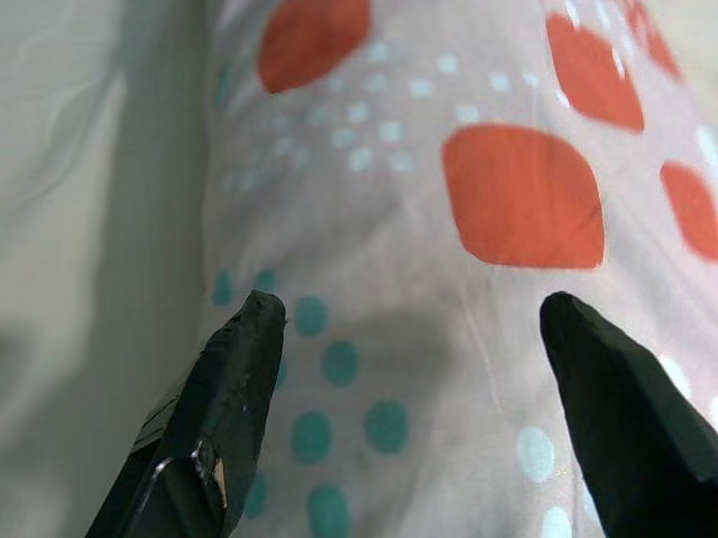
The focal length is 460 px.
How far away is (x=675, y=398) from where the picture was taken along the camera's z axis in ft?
0.229

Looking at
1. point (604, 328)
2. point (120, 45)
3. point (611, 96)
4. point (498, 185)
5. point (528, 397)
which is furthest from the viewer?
point (120, 45)

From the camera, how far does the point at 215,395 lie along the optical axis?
0.232 ft

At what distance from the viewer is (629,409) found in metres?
0.072

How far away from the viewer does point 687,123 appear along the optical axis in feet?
0.667

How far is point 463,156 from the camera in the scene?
0.495 ft

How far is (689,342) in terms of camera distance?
5.74 inches

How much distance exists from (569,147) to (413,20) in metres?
0.077

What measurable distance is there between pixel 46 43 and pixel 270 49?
0.176 metres

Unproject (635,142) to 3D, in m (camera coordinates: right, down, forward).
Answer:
(0.109, -0.050, 0.182)

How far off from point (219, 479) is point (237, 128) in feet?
0.515

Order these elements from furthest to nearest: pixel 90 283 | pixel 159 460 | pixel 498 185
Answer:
pixel 90 283 → pixel 498 185 → pixel 159 460

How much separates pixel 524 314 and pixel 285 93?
0.124 m

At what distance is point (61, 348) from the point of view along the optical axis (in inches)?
8.36

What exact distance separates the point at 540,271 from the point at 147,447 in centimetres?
11.4

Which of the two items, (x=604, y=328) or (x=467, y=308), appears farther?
(x=467, y=308)

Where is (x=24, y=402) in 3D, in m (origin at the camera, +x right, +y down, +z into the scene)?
(-0.147, 0.059, 0.198)

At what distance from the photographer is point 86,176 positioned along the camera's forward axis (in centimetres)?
25.1

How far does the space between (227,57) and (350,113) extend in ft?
0.297

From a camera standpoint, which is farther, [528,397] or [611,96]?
[611,96]

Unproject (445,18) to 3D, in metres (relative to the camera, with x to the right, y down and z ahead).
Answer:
(0.033, -0.097, 0.177)

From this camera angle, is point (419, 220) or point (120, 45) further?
point (120, 45)

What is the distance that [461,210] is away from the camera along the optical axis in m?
0.143
